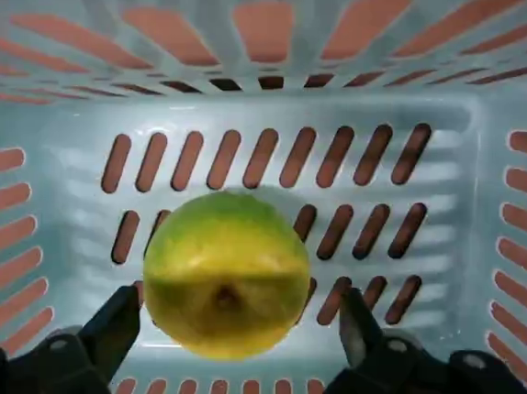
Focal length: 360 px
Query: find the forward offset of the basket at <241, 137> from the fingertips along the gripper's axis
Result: That'd be 6.1 centimetres.
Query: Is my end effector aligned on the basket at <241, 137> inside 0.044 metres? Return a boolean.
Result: false
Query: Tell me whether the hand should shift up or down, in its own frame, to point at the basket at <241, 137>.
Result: You'd move up.
